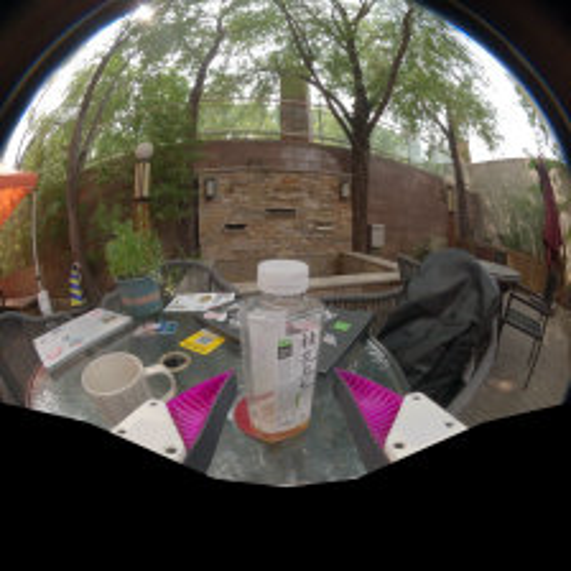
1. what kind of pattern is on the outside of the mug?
vertical ridges
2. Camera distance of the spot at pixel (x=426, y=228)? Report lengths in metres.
I'd estimate 4.27 m.
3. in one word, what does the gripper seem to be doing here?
grasping
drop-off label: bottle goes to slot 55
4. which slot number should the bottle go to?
the bottle should go to slot 55.
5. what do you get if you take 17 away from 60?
forty-three
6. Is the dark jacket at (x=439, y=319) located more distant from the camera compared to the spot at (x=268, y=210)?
no
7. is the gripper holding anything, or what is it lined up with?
nothing clearly held, it's open around a clear bottle
